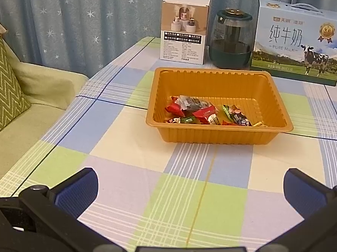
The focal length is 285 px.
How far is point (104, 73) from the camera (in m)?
0.77
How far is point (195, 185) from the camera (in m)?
0.47
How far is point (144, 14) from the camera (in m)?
1.05
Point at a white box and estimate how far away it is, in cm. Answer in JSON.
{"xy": [185, 32], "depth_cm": 81.2}
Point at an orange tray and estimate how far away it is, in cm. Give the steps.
Position in the image: (218, 137)
Endpoints: (148, 104), (285, 107)
Apparent size = √((285 - 148)² + (107 - 104)²) = 137 px
Physical size ≈ 27.7 cm
Distance = focal length · physical size / apparent size = 285 · 27.7 / 137 = 57.6 cm
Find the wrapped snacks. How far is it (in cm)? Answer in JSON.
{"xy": [212, 114], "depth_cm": 56.7}
